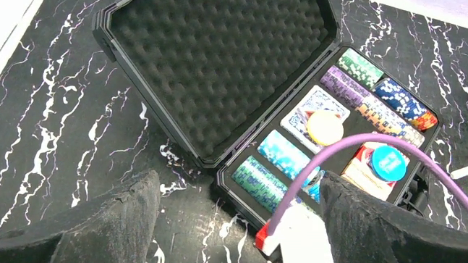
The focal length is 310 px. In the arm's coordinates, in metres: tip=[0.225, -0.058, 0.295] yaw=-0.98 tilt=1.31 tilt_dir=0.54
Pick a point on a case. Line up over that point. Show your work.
Case: at (220, 40)
Where the gripper would land: (196, 244)
Gap right in the picture ≈ 0.006 m
Gap up in the picture ≈ 0.238 m
Picture right, in the arm's axes = (cos(yaw), sin(yaw)) = (cos(-0.98), sin(-0.98)) = (0.557, -0.830)
Picture up, in the arm's axes = (-sin(yaw), cos(yaw)) = (0.830, 0.557)
Move = gap right × picture right + gap up × picture up = 0.006 × (0.557, -0.830) + 0.238 × (0.830, 0.557) = (0.201, 0.128) m
Target = tip + move = (0.225, -0.058) + (0.201, 0.128) = (0.426, 0.070) m
Length of the move = √(0.201² + 0.128²) = 0.238 m
Lined up already (within 0.02 m)? 0.238 ≥ 0.02, so no
